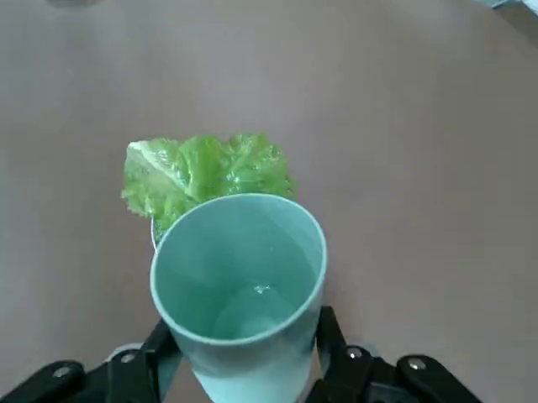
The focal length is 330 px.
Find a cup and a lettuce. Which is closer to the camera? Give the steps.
Cup: pixel (239, 264), depth ≈ 16.9 cm
Lettuce: pixel (172, 175), depth ≈ 28.3 cm
Depths: 16.9 < 28.3
Closer: cup
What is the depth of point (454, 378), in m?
0.091
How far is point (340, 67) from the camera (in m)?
0.366
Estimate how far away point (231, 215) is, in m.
0.149
